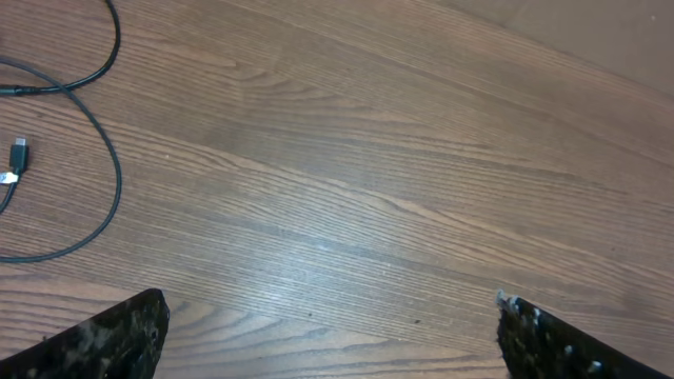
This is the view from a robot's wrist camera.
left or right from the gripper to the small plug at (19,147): left
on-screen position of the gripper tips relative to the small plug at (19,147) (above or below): below
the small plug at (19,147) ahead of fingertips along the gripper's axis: 230 mm
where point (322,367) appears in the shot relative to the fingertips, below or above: below
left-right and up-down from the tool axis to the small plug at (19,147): 298 mm left / 32 mm down
